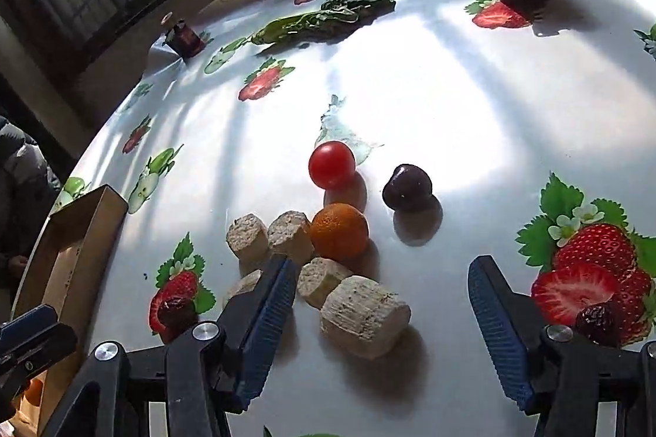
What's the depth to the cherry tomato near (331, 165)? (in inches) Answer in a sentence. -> Looking through the camera, the cherry tomato near (331, 165) is about 8.1 inches away.
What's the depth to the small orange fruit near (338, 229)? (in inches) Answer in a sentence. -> Looking through the camera, the small orange fruit near (338, 229) is about 6.6 inches away.
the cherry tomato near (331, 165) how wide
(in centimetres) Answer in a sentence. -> A gripper closing on the cherry tomato near (331, 165) needs an opening of about 2.8 centimetres.
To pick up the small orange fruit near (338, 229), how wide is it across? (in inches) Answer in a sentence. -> The width of the small orange fruit near (338, 229) is 1.1 inches.
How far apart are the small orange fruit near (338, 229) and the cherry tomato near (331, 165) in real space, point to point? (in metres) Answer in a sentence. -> The cherry tomato near (331, 165) lies at a distance from the small orange fruit near (338, 229) of about 0.049 metres.
